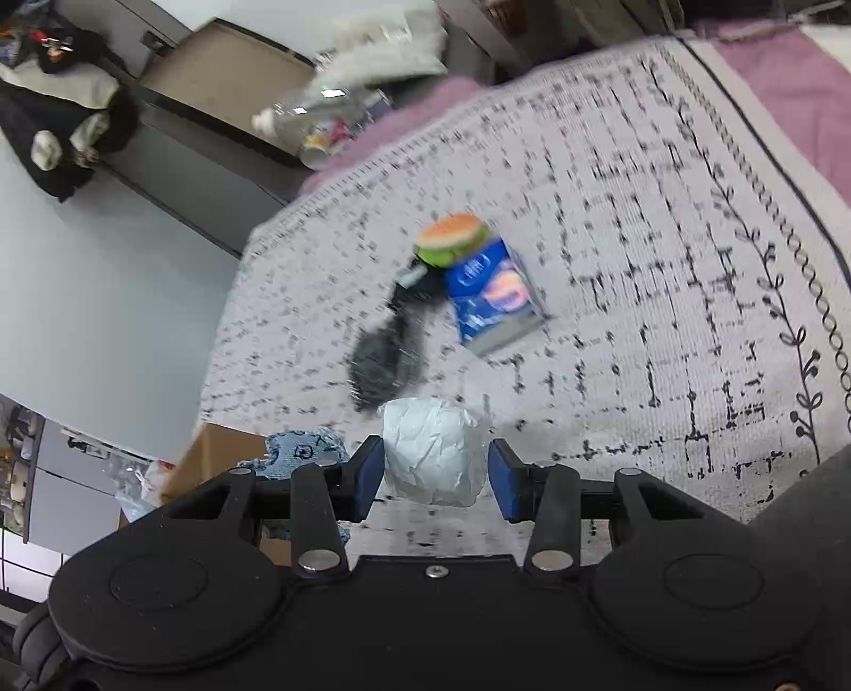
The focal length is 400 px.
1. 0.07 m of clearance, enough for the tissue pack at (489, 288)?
yep
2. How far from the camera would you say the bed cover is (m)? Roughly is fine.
0.22
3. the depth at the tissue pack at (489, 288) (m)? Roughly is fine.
0.25
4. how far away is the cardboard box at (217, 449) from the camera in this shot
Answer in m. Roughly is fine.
0.27
